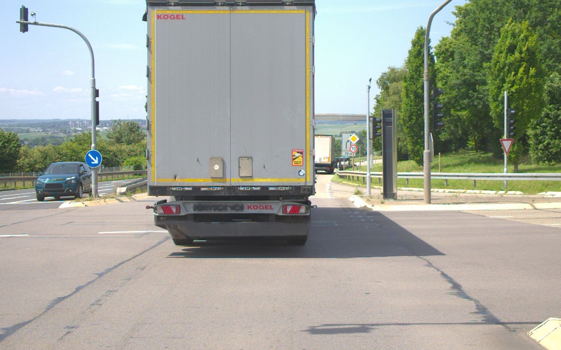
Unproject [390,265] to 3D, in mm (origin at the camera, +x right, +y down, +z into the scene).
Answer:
(1632, 1328, 15487)

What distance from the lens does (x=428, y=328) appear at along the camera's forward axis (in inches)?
376

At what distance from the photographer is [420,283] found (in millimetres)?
13072

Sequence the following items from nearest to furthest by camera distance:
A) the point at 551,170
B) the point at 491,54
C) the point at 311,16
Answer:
1. the point at 311,16
2. the point at 551,170
3. the point at 491,54

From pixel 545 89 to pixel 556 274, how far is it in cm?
3975

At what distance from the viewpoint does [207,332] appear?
915 cm

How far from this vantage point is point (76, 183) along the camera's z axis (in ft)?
132

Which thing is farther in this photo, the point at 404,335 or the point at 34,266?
the point at 34,266

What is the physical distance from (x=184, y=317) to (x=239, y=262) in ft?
18.8

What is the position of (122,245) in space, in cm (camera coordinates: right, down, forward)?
(-283, 126, 1872)

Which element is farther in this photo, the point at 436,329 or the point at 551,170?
the point at 551,170

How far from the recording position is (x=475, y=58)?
67932 mm

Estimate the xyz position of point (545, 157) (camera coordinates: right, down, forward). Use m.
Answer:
(15.17, -0.99, 59.83)

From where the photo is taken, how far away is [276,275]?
45.9 ft

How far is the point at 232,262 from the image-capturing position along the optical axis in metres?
15.8

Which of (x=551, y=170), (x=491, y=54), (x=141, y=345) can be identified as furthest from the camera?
(x=491, y=54)

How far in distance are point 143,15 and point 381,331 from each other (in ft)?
24.6

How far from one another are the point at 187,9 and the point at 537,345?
8603 mm

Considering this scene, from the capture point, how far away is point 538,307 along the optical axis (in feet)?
36.2

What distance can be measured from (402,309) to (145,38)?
21.2 ft

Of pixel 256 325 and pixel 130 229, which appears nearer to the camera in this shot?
pixel 256 325

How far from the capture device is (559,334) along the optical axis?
28.1ft

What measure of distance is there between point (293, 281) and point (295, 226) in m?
2.24
